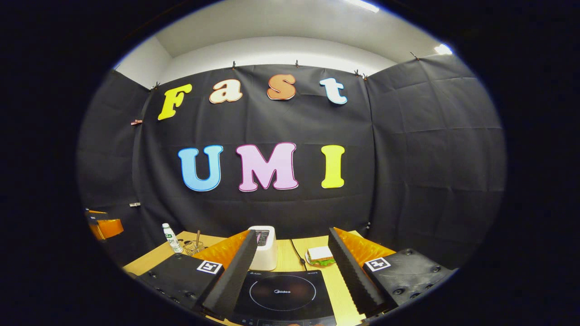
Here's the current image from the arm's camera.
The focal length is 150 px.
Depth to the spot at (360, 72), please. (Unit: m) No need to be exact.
0.98

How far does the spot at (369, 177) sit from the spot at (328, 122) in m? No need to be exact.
0.53

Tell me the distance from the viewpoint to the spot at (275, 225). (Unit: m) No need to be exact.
0.86

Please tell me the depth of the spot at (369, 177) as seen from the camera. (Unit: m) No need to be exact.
0.95

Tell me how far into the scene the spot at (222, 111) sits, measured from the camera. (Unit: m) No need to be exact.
0.80

